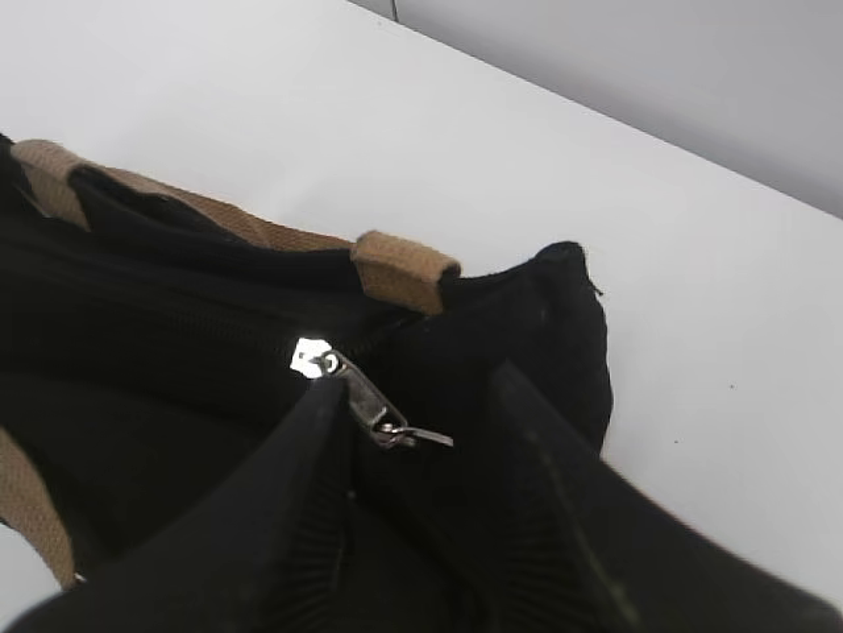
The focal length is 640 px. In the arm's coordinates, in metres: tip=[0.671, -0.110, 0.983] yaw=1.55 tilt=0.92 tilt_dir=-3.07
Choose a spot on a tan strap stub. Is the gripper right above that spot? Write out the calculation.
Tan strap stub: at (399, 271)
Where the gripper would land: (464, 551)
Gap right in the image ≈ -0.005 m
Gap up in the image ≈ 0.038 m
Image right, in the arm's axes = (cos(yaw), sin(yaw)) = (cos(1.55), sin(1.55)) = (0.021, 1.000)
Image up, in the arm's axes = (-sin(yaw), cos(yaw)) = (-1.000, 0.021)
Move = gap right · image right + gap up · image up = -0.005 · (0.021, 1.000) + 0.038 · (-1.000, 0.021) = (-0.038, -0.004) m
New position = tip + move = (0.671, -0.110) + (-0.038, -0.004) = (0.633, -0.114) m
Length of the move = √((-0.038)² + (-0.004)²) = 0.038 m
Lined up (within 0.02 m)? 0.038 ≥ 0.02, so no
